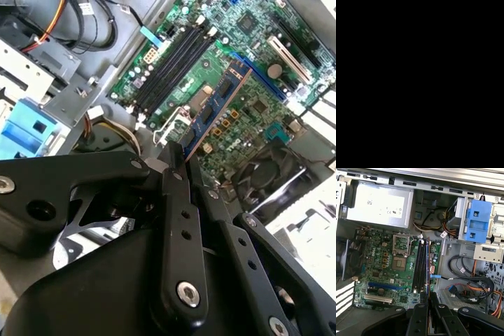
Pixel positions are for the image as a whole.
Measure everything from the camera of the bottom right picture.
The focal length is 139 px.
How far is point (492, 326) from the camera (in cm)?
8.8
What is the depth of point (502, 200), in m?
0.273
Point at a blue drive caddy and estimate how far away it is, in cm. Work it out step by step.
Location: (478, 220)
Endpoints: (473, 241), (480, 201)
Apparent size = sqrt((480 - 473)^2 + (241 - 201)^2) = 41 px
True size ≈ 8.1 cm
Depth = focal length * true size / apparent size = 139 * 8.1 / 41 = 27.5 cm
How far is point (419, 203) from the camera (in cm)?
43.1
